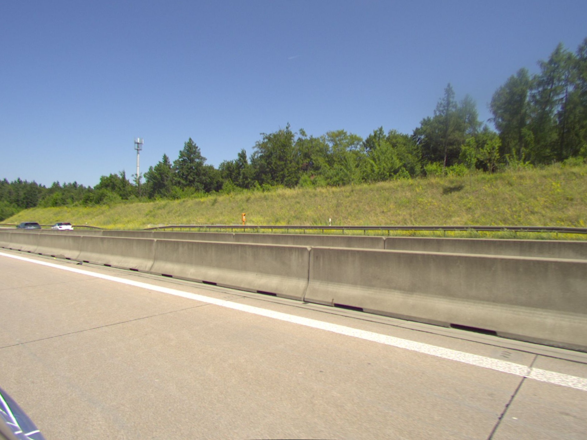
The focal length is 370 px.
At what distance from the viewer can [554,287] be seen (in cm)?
450

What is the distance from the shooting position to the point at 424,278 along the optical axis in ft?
18.2

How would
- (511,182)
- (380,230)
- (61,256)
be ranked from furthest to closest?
(511,182) > (380,230) > (61,256)

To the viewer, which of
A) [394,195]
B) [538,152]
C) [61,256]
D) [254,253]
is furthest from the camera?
[538,152]

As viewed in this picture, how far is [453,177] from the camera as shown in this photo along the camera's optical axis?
110 ft

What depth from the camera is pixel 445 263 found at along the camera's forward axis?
17.7 ft

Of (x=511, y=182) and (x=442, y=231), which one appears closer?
(x=442, y=231)

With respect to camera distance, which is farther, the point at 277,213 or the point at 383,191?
the point at 277,213

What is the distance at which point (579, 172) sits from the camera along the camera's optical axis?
27374mm

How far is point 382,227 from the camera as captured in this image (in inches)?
1053

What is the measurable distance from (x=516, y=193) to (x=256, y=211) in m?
28.7

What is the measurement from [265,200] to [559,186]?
32.1 meters

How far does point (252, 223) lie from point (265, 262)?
35.3m

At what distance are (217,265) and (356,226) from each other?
25967 millimetres

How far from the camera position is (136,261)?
38.1 feet

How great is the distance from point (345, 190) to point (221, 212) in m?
19.4

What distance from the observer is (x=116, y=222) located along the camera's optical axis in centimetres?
7005

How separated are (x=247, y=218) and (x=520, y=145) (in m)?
47.5

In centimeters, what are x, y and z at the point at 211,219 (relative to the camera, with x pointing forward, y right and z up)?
(5011, -1118, 3)

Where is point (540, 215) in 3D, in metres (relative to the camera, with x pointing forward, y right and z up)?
(24.99, 16.81, 0.28)

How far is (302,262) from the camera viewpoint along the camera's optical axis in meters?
7.16

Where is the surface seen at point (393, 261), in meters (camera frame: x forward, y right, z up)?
(5.88, 1.61, -0.66)

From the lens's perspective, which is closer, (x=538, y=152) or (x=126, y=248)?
(x=126, y=248)
